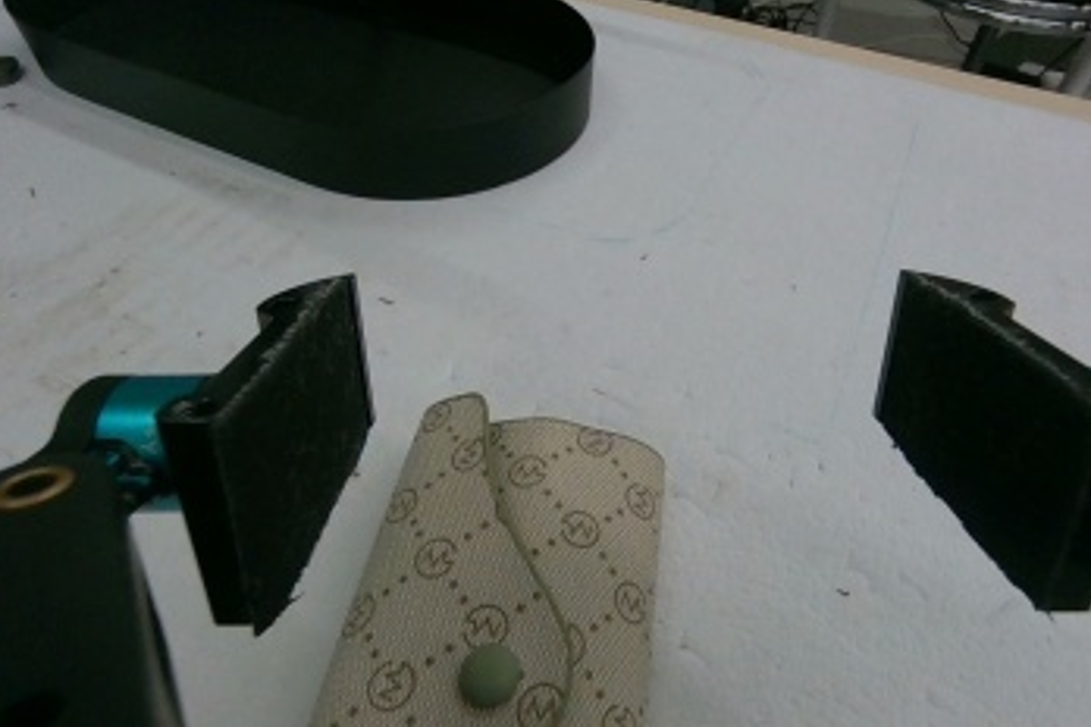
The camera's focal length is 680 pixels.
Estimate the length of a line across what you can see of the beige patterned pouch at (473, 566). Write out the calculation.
Physical size: about 6.0 cm
Edge pixels: (368, 558), (652, 580)
Apparent size = sqrt((652 - 368)^2 + (580 - 558)^2) = 285 px
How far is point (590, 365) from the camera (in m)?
0.207
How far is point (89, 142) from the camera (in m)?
0.284
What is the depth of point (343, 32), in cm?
36.3
